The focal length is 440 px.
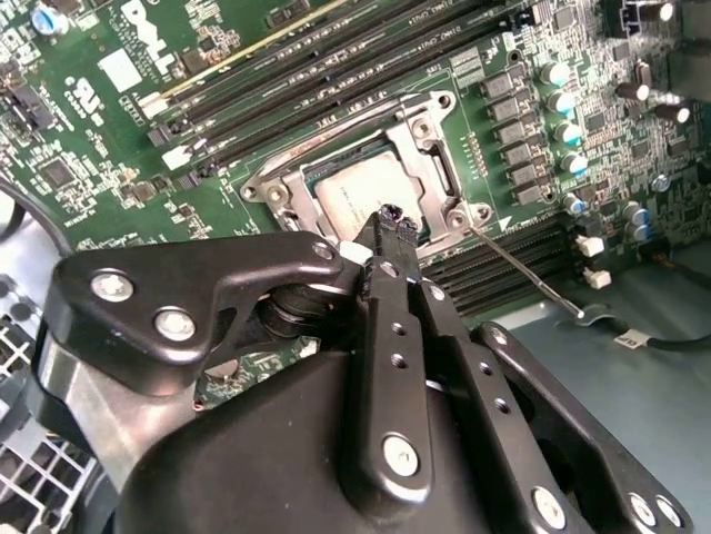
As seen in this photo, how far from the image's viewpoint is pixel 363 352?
0.08 m

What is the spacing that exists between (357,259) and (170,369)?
0.07m

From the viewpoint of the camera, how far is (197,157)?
185mm

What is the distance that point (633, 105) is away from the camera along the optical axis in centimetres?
18.8

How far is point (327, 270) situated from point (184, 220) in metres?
0.13

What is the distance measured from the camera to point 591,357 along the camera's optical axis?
7.94 inches

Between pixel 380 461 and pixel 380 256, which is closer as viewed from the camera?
pixel 380 461

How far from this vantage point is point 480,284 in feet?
0.75

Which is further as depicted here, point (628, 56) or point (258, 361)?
point (258, 361)

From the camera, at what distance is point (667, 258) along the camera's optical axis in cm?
21.2

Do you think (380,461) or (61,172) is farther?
(61,172)

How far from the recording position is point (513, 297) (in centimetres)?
23.4

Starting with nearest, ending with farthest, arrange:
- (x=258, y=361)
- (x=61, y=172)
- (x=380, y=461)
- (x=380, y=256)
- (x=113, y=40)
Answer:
(x=380, y=461)
(x=380, y=256)
(x=113, y=40)
(x=61, y=172)
(x=258, y=361)

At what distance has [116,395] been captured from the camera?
2.65 inches

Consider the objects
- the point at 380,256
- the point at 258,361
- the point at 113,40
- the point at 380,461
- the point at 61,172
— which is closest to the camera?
the point at 380,461

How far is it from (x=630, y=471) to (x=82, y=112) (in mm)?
222

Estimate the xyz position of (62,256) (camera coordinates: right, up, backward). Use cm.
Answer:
(-13.4, 0.4, -20.0)

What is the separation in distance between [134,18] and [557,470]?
0.20m

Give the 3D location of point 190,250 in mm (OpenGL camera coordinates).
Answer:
(-33, 3, -89)

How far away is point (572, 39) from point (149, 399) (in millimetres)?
196

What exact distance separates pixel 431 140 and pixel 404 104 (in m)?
0.02

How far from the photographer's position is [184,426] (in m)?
0.06

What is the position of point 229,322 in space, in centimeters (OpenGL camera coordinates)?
(-2.7, -1.2, -9.5)
